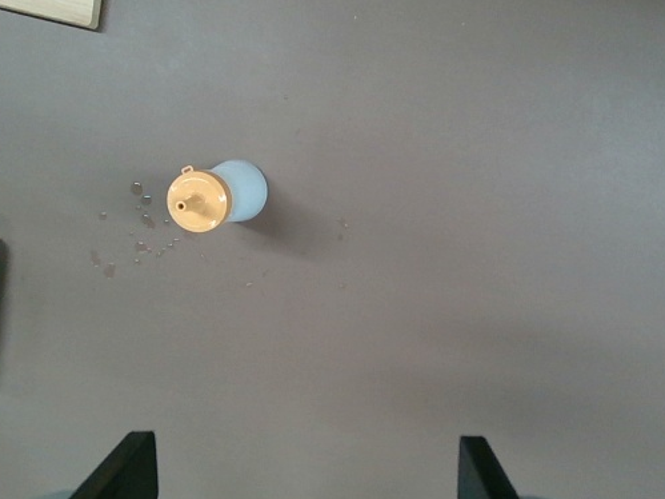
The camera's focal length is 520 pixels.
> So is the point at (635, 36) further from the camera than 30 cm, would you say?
yes
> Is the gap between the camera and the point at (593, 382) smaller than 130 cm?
yes
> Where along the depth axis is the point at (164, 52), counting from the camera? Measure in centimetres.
Close to 58.4 cm.
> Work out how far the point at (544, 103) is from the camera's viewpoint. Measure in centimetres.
I'd estimate 57.5 cm.
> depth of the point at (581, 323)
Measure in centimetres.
61.7 cm.
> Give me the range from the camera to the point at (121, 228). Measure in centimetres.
Around 62.3 cm.
